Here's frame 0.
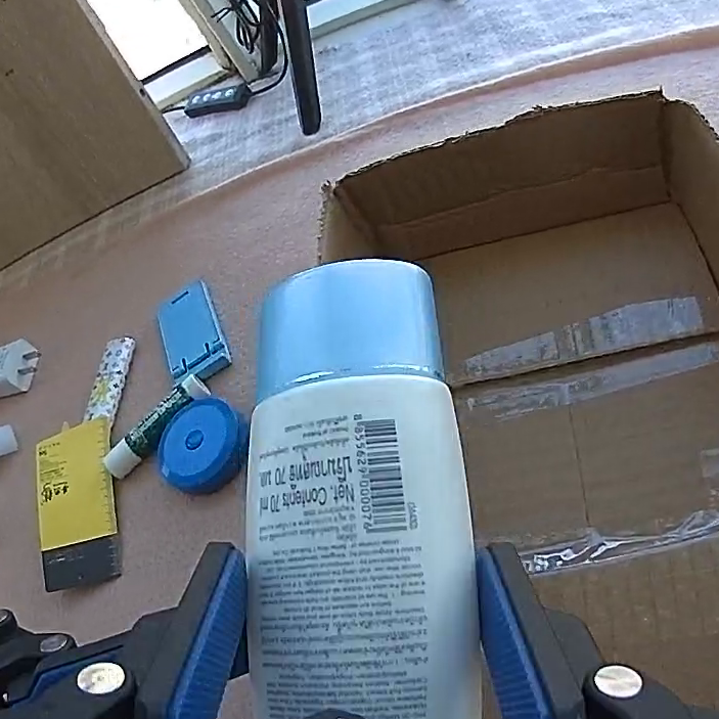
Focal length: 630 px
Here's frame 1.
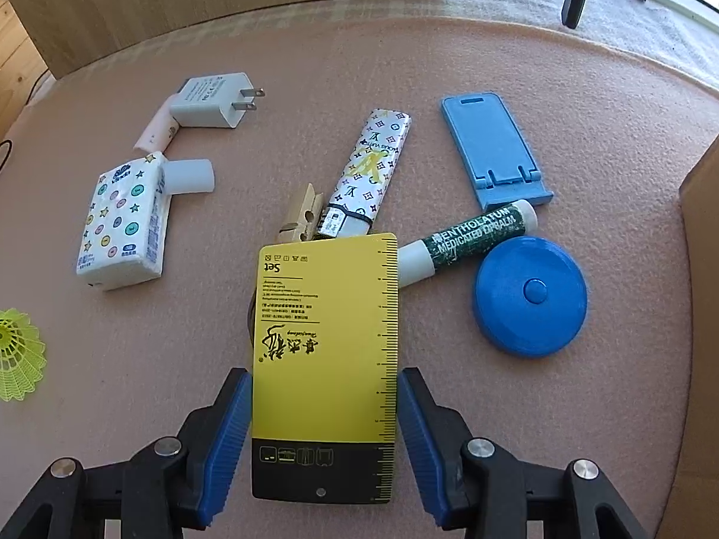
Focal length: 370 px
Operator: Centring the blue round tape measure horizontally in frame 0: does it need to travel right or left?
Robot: right
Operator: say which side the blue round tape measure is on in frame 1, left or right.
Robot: right
